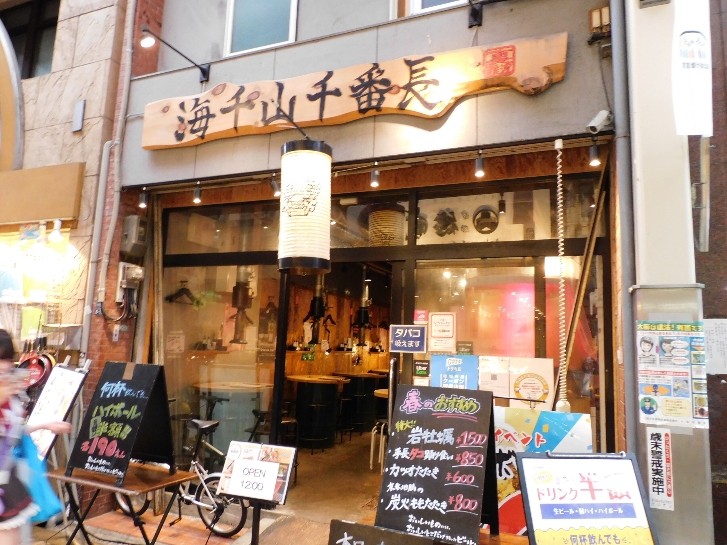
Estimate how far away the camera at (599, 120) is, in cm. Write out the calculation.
Endpoints: (609, 112), (590, 131)
Physical span ~ 16.7 cm
Span in pixels = sqrt((609 - 590)**2 + (131 - 112)**2) = 27 px
Focal length ~ 500 px
Distance = focal length * physical span / span in pixels = 500 * 16.7 / 27 = 309.3 cm
